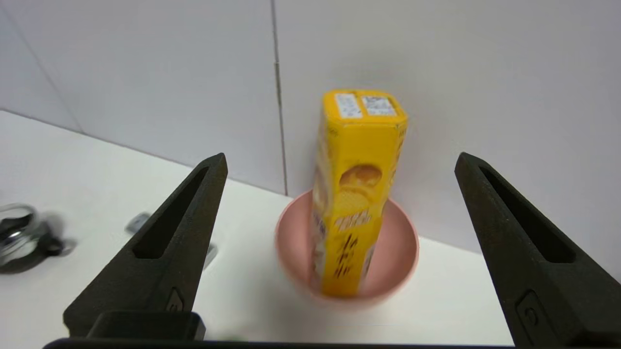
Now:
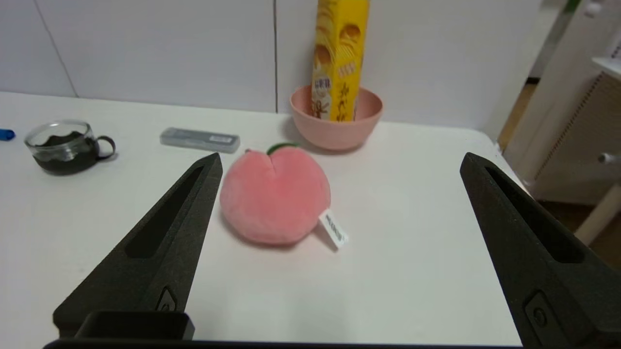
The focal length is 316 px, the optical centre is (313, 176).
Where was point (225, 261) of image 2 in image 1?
out of view
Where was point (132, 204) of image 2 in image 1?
hidden
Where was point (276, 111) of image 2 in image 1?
[285, 194]
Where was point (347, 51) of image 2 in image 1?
[356, 198]
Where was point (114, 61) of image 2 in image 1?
[108, 109]
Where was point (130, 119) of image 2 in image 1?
[118, 180]
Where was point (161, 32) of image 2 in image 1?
[148, 89]
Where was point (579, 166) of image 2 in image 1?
out of view
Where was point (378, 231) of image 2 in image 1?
out of view
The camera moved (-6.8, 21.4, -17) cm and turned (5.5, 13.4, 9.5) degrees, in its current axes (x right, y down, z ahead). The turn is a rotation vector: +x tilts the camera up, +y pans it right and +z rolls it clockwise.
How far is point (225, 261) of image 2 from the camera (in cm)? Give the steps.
In image 1: out of view, so can't triangulate
Depth ≈ 34.1 cm
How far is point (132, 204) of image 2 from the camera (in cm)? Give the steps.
In image 1: hidden, so can't triangulate
Depth ≈ 40.0 cm
